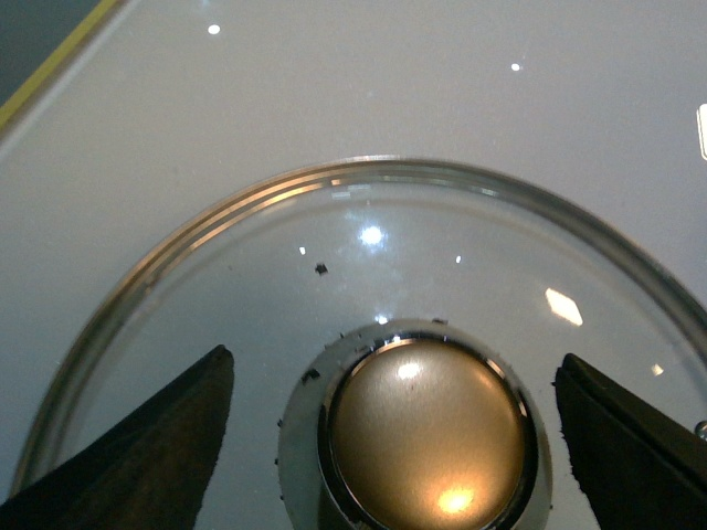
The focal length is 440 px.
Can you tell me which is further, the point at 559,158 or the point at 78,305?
the point at 559,158

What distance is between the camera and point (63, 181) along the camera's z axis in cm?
20.8

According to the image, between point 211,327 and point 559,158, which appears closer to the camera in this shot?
point 211,327

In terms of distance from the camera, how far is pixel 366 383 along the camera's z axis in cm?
9.0

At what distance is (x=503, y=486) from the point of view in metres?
0.082

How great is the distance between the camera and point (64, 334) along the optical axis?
17.0cm

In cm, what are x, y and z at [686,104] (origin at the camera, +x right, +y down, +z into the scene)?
(18.0, -9.0, 23.5)

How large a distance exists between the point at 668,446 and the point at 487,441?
0.096 ft

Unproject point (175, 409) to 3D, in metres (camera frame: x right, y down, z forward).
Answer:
(-0.031, 0.024, 0.077)

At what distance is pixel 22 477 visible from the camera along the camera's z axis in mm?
138

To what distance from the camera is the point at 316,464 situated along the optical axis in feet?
0.301

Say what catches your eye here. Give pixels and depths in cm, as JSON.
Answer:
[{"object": "lid", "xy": [222, 287], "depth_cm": 17.5}, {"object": "knob", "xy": [430, 436], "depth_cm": 8.5}]

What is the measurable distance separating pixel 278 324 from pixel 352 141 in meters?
0.103

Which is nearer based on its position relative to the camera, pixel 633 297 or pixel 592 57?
pixel 633 297

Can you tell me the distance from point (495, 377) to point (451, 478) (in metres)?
0.022

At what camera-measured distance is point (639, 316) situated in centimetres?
16.6

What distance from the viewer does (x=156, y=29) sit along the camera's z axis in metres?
0.266

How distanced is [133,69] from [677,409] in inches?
11.92
